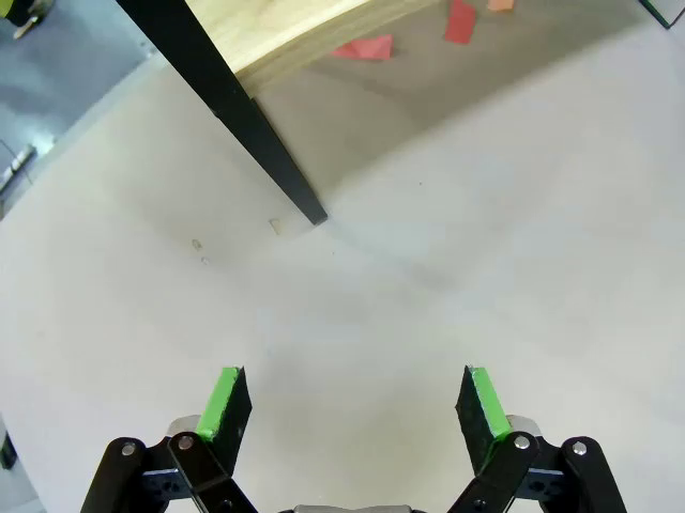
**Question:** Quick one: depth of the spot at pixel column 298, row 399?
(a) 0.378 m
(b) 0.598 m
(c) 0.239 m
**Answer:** c

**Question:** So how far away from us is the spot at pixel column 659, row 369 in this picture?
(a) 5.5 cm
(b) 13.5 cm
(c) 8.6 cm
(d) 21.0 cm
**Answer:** d

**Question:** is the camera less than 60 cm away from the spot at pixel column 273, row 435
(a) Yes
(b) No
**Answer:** a

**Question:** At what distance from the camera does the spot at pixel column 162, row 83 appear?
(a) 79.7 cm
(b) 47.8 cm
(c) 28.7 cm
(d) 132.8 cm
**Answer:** c

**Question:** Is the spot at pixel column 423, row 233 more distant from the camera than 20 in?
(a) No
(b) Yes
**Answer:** a

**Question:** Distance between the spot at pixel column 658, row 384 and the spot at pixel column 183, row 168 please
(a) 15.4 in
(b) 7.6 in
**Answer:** a

